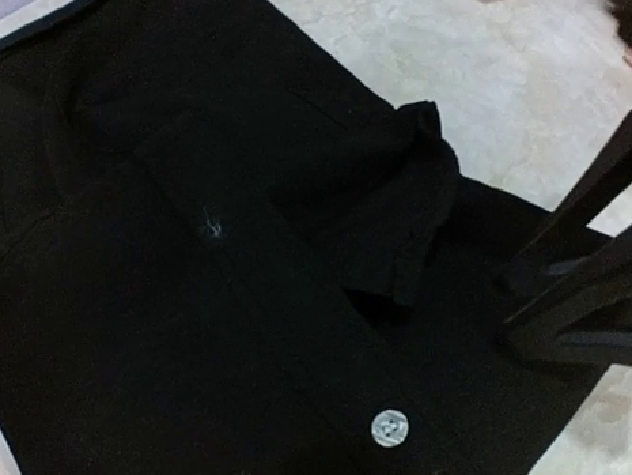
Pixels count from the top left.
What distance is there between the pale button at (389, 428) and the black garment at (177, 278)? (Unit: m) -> Approx. 0.088 meters
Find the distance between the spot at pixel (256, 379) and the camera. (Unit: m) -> Approx. 0.142 meters
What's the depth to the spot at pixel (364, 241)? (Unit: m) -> Approx. 0.189 meters
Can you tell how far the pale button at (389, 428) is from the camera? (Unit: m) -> Approx. 0.130 meters
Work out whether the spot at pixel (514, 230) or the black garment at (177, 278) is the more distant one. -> The spot at pixel (514, 230)
